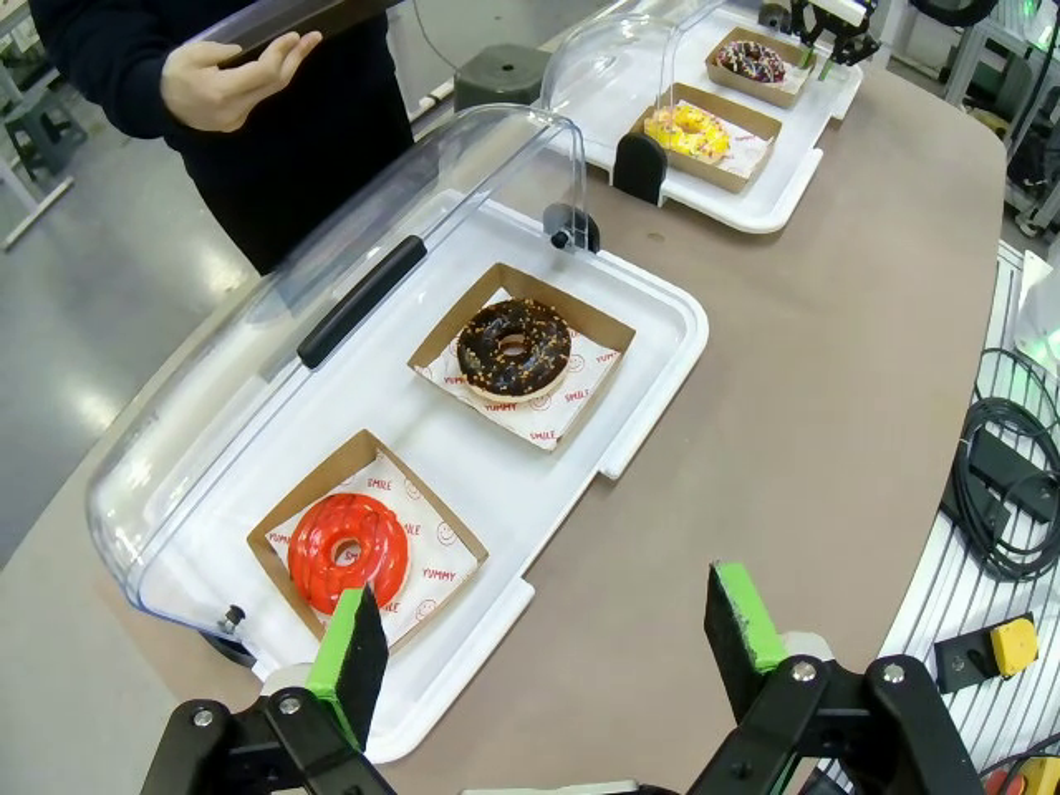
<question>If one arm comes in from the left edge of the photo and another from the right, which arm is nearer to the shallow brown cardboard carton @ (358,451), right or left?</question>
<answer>left</answer>
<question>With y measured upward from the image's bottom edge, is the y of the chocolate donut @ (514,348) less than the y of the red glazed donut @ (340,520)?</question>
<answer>no</answer>
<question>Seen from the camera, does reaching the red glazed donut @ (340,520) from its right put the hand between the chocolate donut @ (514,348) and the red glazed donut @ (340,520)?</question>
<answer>yes</answer>
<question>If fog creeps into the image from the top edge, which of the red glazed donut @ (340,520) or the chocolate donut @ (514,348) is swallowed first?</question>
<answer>the chocolate donut</answer>
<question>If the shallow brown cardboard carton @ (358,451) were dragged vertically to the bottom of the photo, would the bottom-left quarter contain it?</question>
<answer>yes</answer>
